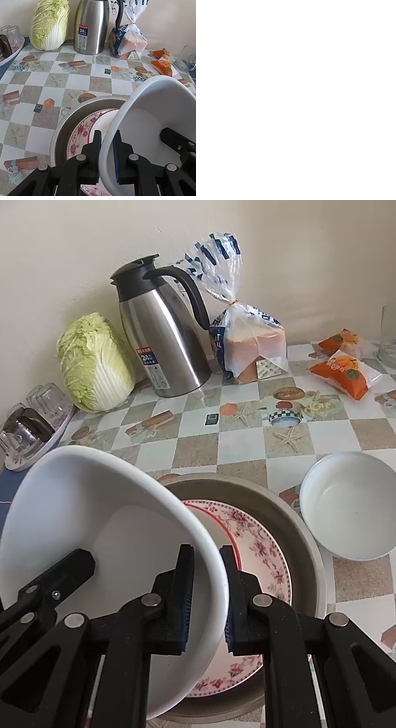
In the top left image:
Prompt: Is the steel thermos jug @ (94,19) nearer than 10 inches to the camera or not?
Response: nope

Prompt: Say whether the bread bag @ (131,38) is located less than 30 inches from the camera that shot this.
Response: yep

Prompt: Note to self: check how much farther the spot at pixel (177,77) is from the camera than the plate @ (82,133).
Response: Close to 9.2 inches.

